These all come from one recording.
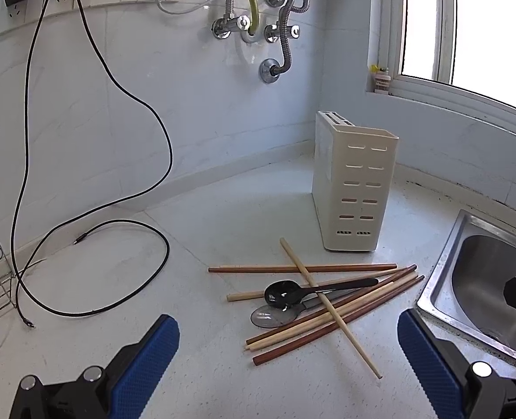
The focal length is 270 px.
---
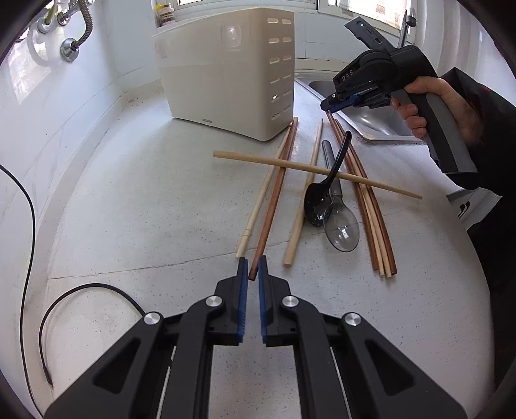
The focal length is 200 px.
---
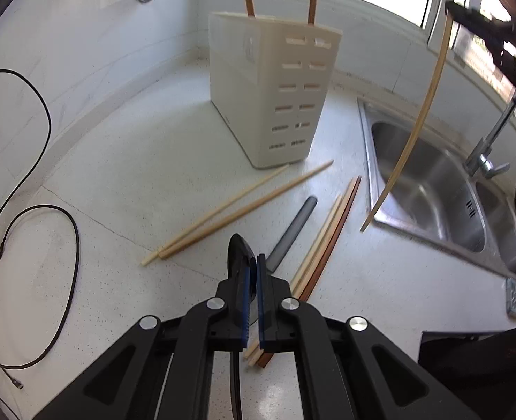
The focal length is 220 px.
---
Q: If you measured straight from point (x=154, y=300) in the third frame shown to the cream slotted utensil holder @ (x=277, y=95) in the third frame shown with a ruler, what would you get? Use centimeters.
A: 21
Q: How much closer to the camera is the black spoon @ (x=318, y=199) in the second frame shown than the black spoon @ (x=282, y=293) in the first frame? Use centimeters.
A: 11
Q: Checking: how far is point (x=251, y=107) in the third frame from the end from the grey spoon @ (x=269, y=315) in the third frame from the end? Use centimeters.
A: 50
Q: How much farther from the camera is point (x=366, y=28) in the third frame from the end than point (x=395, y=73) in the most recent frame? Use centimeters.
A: 17
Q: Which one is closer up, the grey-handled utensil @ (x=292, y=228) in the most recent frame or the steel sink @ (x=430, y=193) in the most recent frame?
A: grey-handled utensil
